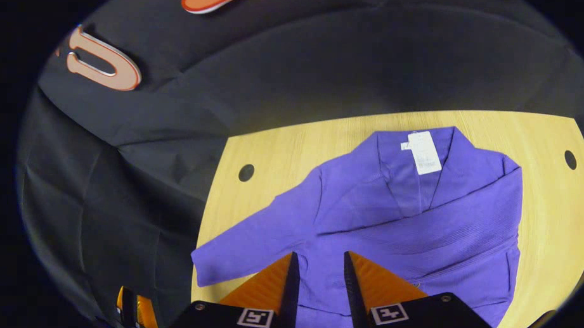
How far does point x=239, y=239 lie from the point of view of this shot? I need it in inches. 17.2 in
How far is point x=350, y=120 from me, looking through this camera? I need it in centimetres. 46.3 cm
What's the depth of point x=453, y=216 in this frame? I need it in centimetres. 24.2 cm
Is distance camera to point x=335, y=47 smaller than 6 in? nope
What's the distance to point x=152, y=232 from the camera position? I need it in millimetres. 730 mm
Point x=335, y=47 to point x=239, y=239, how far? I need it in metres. 0.465 m
